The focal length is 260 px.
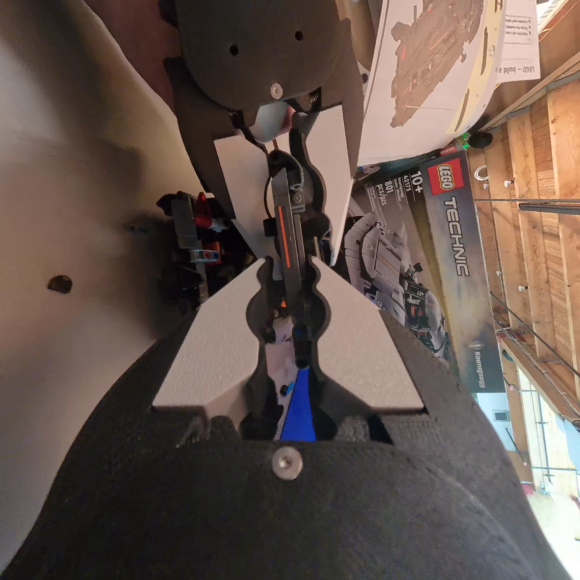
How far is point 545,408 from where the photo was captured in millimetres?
4940

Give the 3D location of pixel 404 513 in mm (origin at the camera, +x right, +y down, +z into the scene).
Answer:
(19, 37, 44)

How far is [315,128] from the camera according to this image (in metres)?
0.137

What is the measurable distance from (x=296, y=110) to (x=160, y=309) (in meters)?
0.149

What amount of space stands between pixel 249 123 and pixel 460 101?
1.062ft

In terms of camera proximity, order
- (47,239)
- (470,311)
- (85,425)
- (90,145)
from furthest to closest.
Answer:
(470,311)
(90,145)
(47,239)
(85,425)

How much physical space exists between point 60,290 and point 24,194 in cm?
4.8

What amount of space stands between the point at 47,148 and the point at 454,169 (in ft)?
1.428

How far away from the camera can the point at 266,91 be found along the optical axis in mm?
119

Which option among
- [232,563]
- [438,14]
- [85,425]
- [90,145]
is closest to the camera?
[232,563]

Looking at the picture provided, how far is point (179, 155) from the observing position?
0.222 metres

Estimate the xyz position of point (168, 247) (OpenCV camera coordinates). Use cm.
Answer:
(-9.1, -3.3, 19.3)

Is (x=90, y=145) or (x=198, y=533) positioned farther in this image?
(x=90, y=145)

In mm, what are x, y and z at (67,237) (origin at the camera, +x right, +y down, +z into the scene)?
(-117, -28, 135)

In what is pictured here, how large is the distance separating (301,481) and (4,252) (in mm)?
152

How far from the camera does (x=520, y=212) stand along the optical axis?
462.9 centimetres

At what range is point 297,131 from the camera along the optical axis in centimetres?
14.7

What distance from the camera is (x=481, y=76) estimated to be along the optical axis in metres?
0.300

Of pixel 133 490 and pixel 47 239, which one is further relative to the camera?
pixel 47 239

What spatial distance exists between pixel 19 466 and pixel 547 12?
4059 millimetres

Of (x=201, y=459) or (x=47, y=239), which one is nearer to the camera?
(x=201, y=459)

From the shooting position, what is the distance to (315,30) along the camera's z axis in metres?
0.114

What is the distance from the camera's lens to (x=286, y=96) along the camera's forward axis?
0.122m
